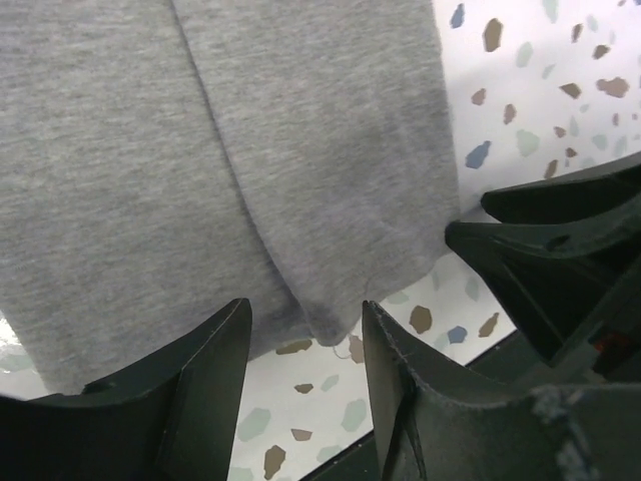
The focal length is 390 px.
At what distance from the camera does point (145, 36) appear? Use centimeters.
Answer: 13.9 cm, roughly.
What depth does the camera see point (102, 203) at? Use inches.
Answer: About 5.7 in from the camera.
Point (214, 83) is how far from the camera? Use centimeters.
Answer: It's roughly 15.1 cm from the lens.
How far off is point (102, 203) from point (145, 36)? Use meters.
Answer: Close to 0.063 m.
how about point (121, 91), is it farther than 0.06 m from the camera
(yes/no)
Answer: yes
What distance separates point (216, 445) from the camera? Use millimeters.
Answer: 99 mm.
